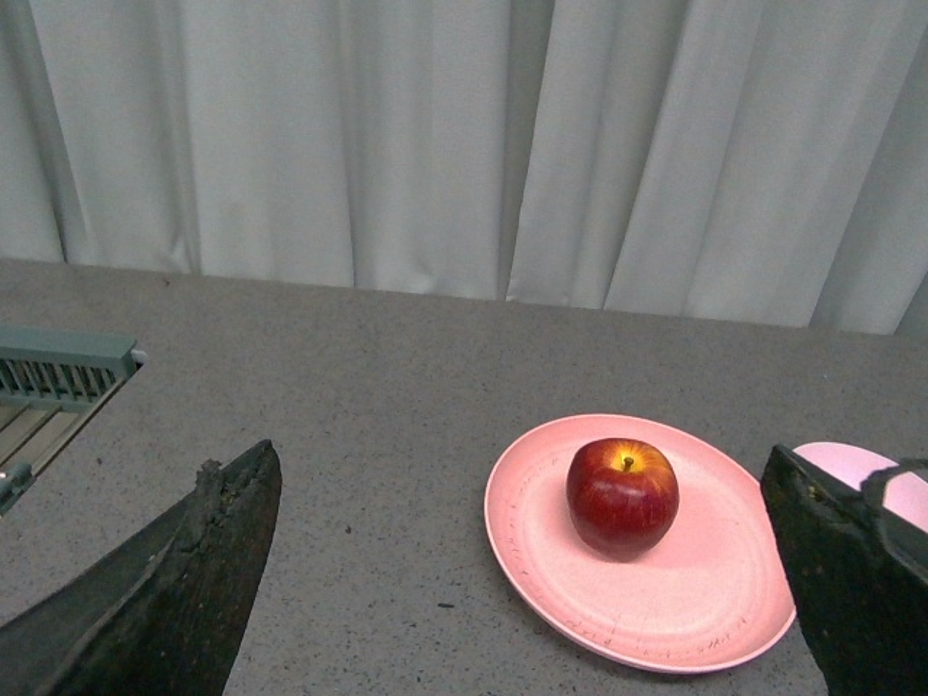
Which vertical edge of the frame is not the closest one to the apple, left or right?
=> Left
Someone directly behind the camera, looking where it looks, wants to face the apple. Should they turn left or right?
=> Right
